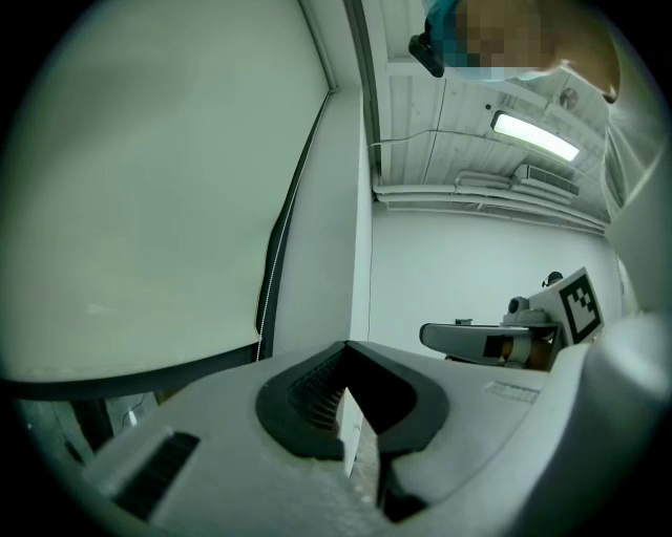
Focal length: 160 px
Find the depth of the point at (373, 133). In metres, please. The point at (373, 133) is at a depth of 1.185 metres.
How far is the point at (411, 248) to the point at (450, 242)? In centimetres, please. The 3D distance between the point at (411, 248) and the point at (450, 242) comes to 53.7 centimetres.
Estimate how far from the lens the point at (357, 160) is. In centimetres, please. From the viewpoint of this photo, the point at (357, 160) is 50.7 centimetres away.
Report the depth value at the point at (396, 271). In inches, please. The point at (396, 271) lies at roughly 71.8 inches from the camera.
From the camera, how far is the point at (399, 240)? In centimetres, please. From the lens, the point at (399, 240) is about 189.7 centimetres away.
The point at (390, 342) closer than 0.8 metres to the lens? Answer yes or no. no
